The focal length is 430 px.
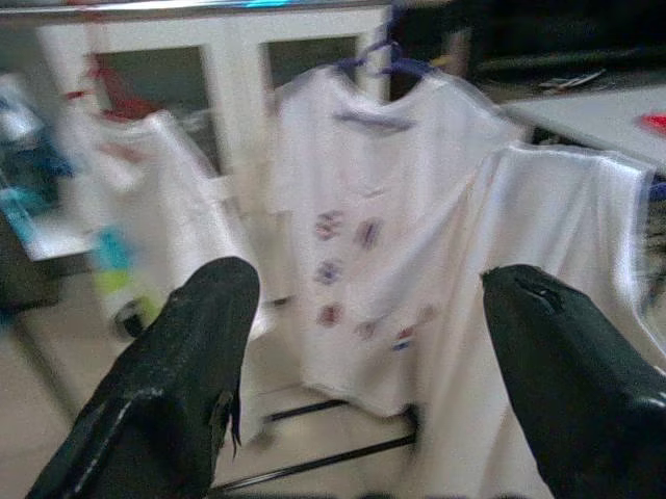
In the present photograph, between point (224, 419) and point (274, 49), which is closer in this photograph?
point (224, 419)

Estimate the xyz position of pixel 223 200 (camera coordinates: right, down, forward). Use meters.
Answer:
(-0.142, -0.062, 0.526)

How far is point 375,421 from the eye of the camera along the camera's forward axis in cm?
96.4

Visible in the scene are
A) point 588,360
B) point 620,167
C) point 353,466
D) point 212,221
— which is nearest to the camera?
point 588,360

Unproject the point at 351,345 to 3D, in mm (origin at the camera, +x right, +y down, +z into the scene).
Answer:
(27, 196, 878)

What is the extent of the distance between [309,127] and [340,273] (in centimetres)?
27.0

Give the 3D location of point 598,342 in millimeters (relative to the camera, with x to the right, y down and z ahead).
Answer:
(42, 15, 68)

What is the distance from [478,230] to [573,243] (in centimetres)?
15.0

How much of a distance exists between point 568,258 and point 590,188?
2.87 inches

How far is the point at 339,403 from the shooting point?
100.6 cm

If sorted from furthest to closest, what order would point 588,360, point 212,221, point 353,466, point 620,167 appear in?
point 353,466
point 212,221
point 620,167
point 588,360

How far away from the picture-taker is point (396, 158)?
0.647 meters

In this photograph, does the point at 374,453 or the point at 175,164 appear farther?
the point at 374,453

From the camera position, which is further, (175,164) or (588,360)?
(175,164)

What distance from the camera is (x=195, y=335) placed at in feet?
0.228

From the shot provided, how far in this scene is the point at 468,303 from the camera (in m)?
0.601

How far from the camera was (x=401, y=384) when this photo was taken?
88.7cm

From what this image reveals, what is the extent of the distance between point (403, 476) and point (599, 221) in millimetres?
681

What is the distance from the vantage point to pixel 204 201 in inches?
21.72

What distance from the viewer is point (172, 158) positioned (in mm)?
562

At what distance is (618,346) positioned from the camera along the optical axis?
68mm

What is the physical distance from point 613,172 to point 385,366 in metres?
0.590

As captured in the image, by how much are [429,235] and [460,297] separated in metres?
0.110
